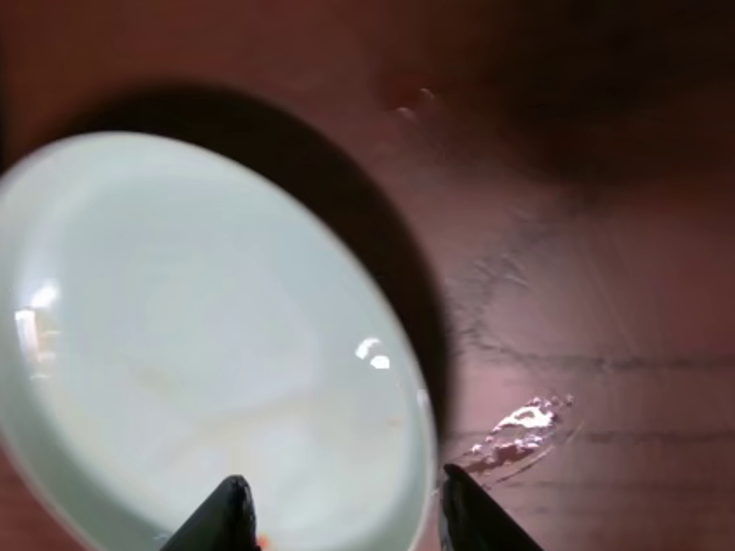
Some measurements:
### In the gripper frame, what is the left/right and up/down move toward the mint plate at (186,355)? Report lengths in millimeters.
50 mm to the left and 25 mm down

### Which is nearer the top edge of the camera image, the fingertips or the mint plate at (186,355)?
the mint plate at (186,355)

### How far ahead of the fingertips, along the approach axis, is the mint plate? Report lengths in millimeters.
about 101 mm

